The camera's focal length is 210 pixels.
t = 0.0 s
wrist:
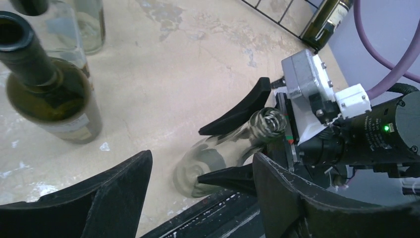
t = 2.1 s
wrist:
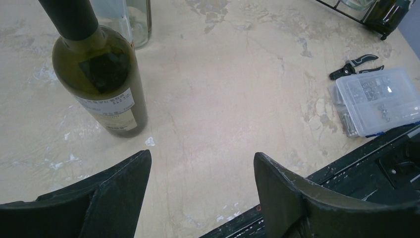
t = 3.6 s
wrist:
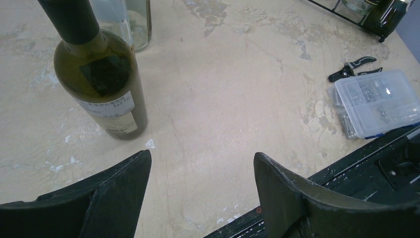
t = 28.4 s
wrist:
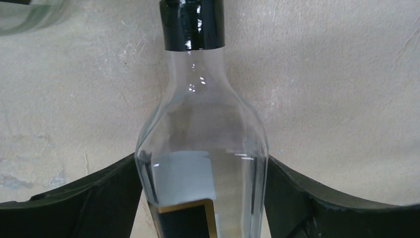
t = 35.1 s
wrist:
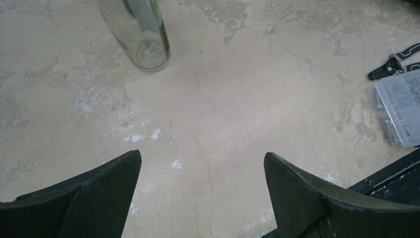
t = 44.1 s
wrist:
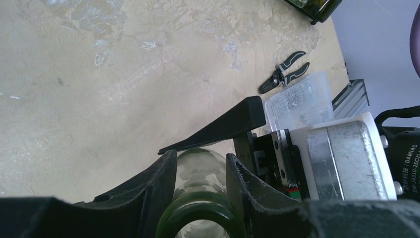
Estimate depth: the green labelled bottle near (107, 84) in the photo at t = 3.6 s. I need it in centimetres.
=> 20 cm
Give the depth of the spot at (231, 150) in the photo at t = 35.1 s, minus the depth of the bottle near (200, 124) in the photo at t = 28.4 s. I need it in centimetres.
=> 27 cm
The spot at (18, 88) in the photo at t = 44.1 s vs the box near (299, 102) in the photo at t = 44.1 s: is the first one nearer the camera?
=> yep
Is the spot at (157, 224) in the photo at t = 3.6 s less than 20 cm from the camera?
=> nope
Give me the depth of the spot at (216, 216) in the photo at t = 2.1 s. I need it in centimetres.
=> 37 cm
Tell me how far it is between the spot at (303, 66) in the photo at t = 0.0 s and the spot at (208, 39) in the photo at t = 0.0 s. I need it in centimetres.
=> 42 cm
